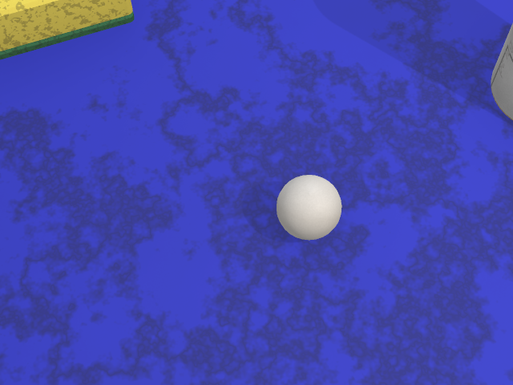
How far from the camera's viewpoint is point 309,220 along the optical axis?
41.6 centimetres

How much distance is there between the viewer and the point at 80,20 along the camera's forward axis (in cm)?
48.3

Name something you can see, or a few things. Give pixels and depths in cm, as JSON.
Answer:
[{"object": "ball", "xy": [309, 207], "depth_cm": 41.5}]

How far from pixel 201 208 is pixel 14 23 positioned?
0.462ft

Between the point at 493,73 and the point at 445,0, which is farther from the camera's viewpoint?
the point at 445,0

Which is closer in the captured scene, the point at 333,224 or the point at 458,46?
the point at 333,224

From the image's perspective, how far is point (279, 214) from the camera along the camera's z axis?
425 mm

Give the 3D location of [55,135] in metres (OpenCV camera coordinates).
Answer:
(-0.106, -0.030, 0.468)

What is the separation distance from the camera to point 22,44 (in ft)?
1.586

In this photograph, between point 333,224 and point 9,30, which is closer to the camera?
point 333,224

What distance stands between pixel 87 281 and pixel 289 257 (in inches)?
3.92

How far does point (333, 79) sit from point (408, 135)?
5.2 cm

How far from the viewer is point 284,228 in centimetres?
42.7

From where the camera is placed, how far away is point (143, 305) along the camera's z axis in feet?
1.396

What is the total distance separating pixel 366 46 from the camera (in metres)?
0.492

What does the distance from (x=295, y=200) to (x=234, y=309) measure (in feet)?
0.198

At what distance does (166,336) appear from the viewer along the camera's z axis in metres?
0.419

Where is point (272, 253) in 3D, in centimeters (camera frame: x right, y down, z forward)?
(0.8, 3.0, 43.7)
